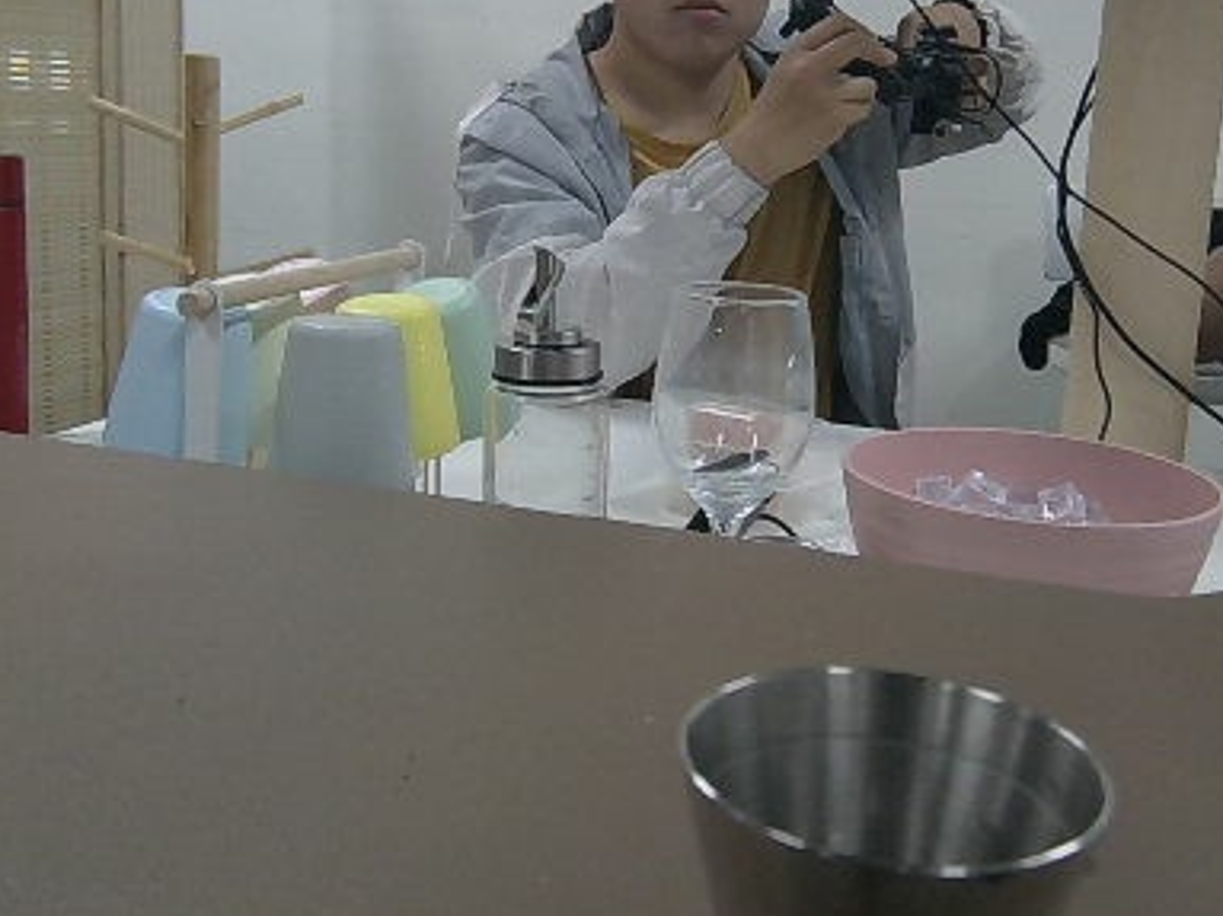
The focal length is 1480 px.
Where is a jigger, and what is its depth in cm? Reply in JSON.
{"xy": [895, 821], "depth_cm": 18.2}
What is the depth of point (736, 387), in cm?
68.7
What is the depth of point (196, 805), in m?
0.376
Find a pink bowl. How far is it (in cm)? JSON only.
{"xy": [1151, 486], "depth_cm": 81.8}
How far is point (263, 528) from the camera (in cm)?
59.7
